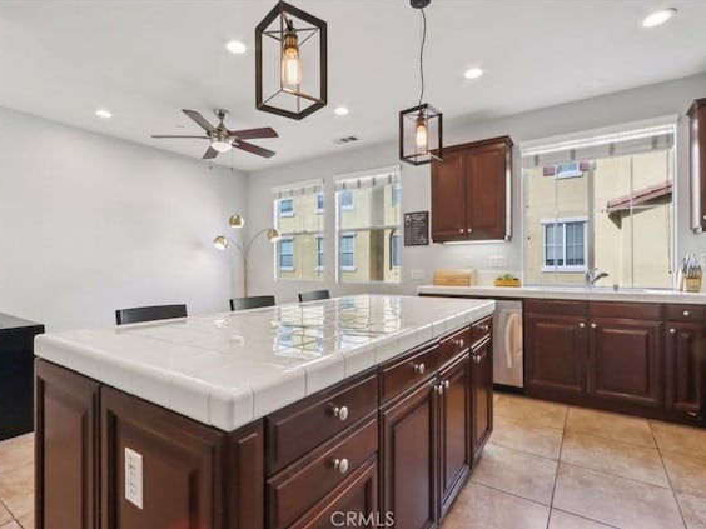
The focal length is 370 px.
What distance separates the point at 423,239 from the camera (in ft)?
14.9

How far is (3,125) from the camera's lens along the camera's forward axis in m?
3.64

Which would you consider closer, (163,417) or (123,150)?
(163,417)

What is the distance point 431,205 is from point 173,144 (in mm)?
3497

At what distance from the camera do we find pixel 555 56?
288 cm

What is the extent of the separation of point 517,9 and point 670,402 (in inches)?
120

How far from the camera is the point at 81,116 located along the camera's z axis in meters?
3.92

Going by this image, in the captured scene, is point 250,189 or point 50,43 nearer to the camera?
point 50,43

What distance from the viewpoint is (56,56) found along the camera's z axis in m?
2.81

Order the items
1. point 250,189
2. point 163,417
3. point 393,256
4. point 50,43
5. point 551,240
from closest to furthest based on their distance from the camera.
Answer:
1. point 163,417
2. point 50,43
3. point 551,240
4. point 393,256
5. point 250,189

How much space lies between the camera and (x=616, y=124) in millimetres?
3503

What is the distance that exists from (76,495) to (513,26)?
332 centimetres

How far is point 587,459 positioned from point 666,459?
49 centimetres

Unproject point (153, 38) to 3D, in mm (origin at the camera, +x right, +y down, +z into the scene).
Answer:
(-1429, -1619, 2577)

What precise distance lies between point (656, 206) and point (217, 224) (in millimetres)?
5489

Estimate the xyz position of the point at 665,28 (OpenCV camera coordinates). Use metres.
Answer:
(2.13, -1.61, 2.56)

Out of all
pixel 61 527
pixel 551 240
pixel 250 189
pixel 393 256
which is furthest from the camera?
pixel 250 189

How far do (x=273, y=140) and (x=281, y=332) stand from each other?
13.0 feet

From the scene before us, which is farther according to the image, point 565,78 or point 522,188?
point 522,188

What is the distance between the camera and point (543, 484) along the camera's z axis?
208 centimetres

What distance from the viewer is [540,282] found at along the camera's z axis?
3.98 m

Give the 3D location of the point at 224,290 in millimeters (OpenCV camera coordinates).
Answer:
(-2105, 430, 5939)

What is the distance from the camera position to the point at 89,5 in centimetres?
225
